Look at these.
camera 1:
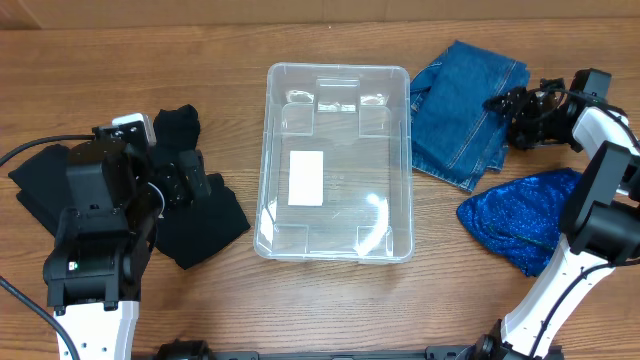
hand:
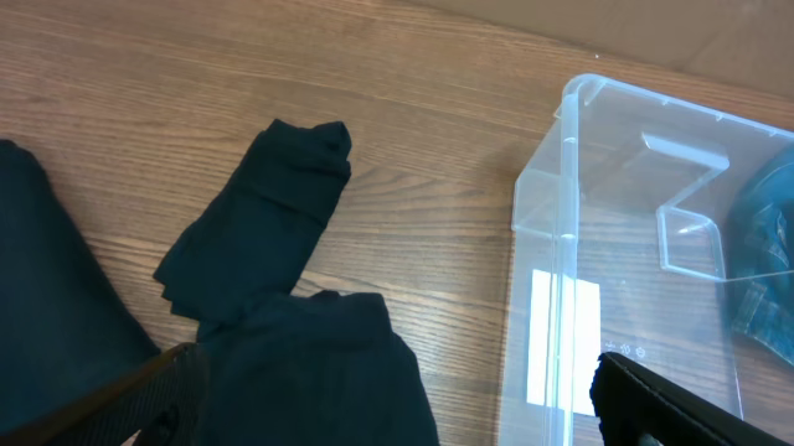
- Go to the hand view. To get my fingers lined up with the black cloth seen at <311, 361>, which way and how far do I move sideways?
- 6.4 cm to the left.
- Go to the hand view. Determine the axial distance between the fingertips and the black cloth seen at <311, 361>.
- Around 15.5 cm.
